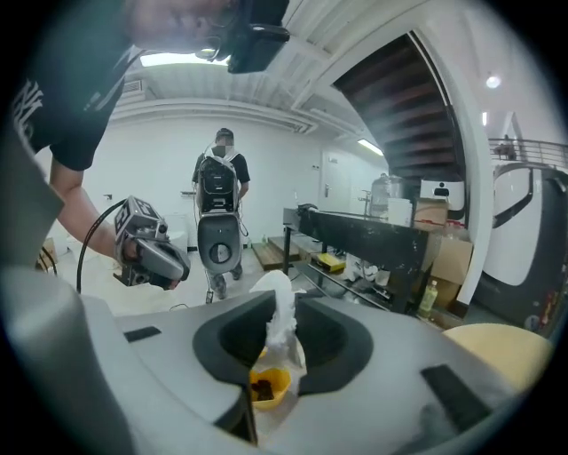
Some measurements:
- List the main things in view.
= two people, a backpack, a black bench, cardboard boxes, a bottle, a handheld device, a small yellow container, crumpled white material
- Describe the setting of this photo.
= It is an indoor workshop-like room with white walls and a white ceiling.
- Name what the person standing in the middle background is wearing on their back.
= a dark backpack
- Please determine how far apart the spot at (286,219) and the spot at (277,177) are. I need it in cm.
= 176
